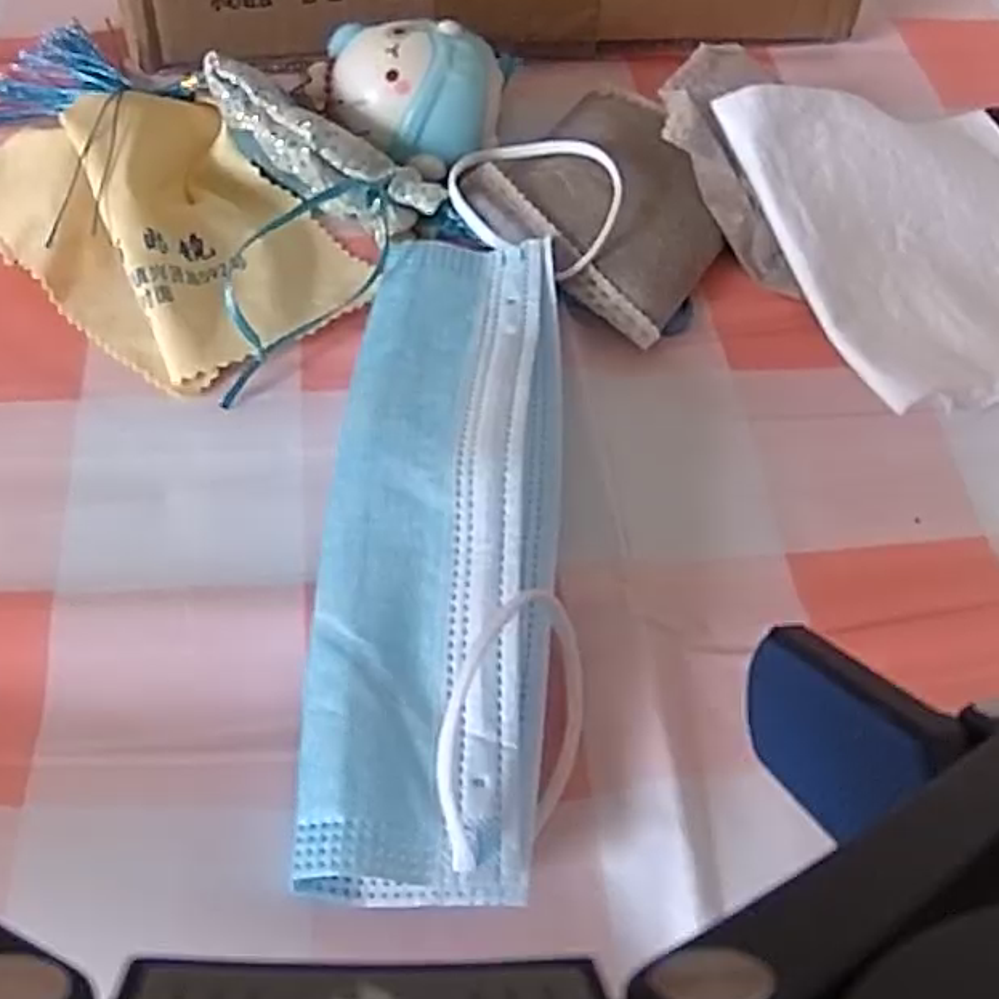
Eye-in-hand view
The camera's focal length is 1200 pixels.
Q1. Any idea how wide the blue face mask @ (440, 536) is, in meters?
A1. 0.046 meters, roughly.

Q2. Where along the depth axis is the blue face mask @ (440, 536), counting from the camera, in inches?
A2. I'd say 9.4 inches.

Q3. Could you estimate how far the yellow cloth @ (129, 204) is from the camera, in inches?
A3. Somewhere near 12.3 inches.

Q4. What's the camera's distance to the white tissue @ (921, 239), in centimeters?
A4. Close to 30.0 centimeters.

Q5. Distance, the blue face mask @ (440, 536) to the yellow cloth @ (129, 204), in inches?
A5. Roughly 5.2 inches in a straight line.

